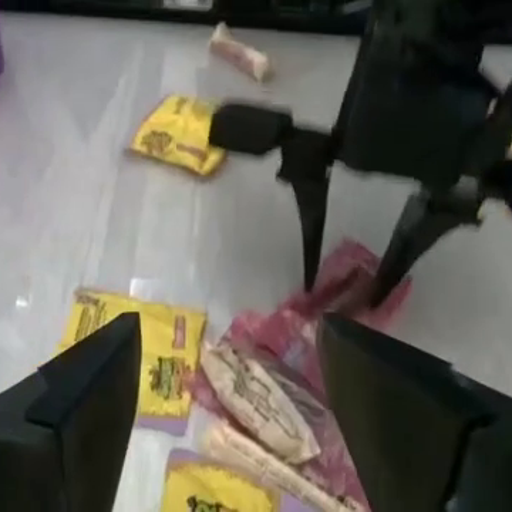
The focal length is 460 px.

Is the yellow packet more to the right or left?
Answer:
Left.
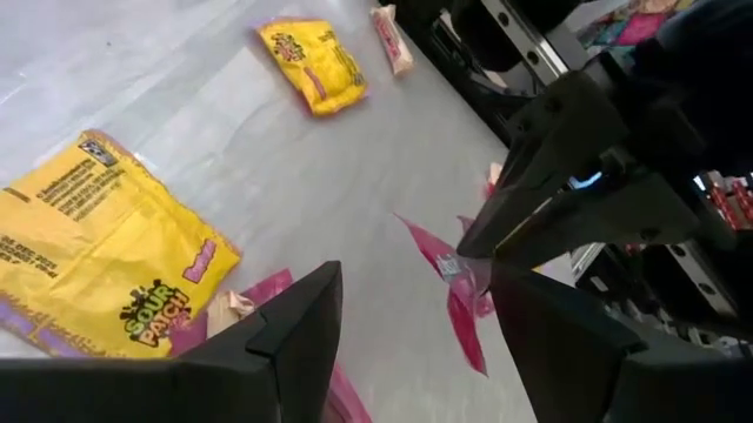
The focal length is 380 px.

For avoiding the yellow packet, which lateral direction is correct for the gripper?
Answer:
Right.
